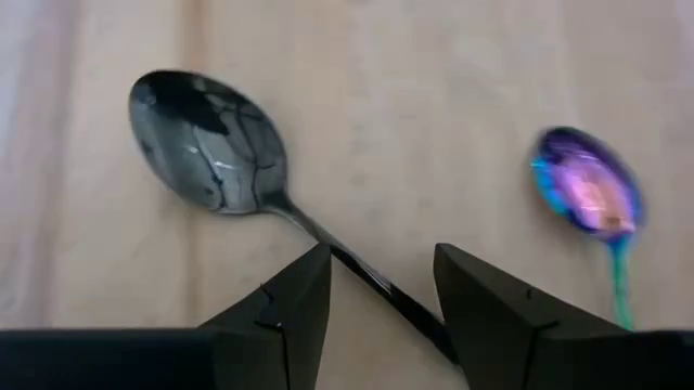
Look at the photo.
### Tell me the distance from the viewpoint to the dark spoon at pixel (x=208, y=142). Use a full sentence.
Looking through the camera, the dark spoon at pixel (x=208, y=142) is about 0.108 m away.

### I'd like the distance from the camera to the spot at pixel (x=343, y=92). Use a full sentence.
In camera coordinates, the spot at pixel (x=343, y=92) has a depth of 0.127 m.

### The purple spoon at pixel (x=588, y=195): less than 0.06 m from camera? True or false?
False.

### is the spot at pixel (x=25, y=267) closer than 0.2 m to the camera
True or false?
True.

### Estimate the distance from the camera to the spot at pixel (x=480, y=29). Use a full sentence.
The camera is separated from the spot at pixel (x=480, y=29) by 0.135 m.

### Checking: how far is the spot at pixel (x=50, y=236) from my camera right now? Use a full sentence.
The estimated depth of the spot at pixel (x=50, y=236) from the camera is 0.112 m.

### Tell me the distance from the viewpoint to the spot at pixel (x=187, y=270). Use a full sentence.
The depth at the spot at pixel (x=187, y=270) is 0.111 m.

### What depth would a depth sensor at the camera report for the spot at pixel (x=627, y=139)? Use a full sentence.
In camera coordinates, the spot at pixel (x=627, y=139) has a depth of 0.126 m.

